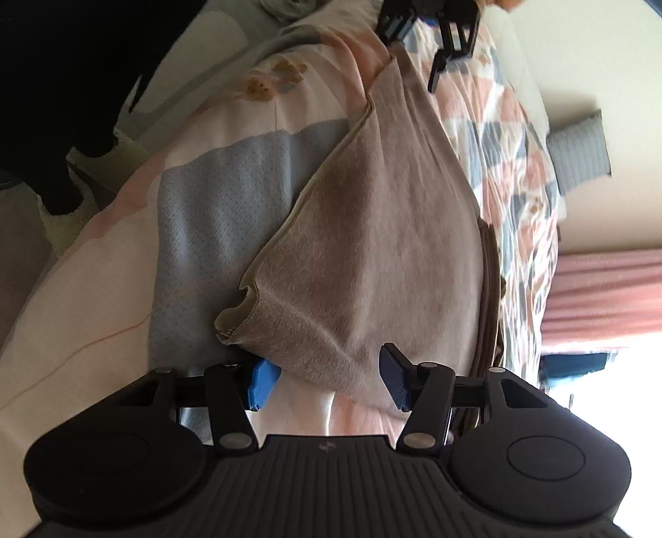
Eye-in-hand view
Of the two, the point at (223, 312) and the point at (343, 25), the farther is the point at (343, 25).
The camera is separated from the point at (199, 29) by 0.710 meters.
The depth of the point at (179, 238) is 0.133 meters.
